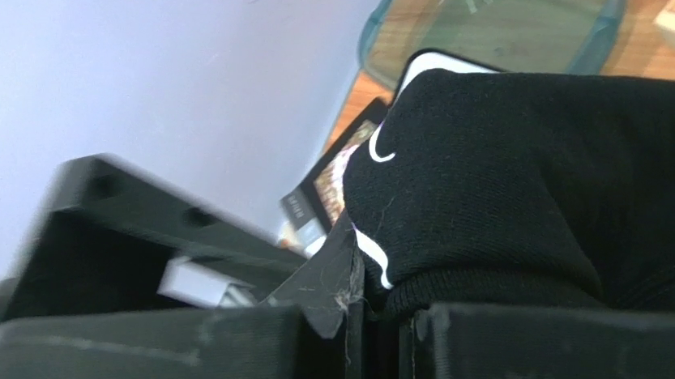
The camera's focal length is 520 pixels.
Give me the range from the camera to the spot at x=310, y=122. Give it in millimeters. Maybe 945 mm.
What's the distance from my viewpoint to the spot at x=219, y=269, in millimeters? Maybe 204 mm.
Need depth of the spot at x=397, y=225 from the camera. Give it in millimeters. Roughly 108 mm from the viewpoint.
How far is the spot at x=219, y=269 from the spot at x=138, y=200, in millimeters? That's roughly 39 mm.
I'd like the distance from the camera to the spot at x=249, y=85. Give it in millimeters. I'd say 866 mm.
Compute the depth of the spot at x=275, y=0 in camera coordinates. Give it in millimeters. Roughly 848 mm from the viewpoint.
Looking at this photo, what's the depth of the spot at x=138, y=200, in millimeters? About 190 mm.
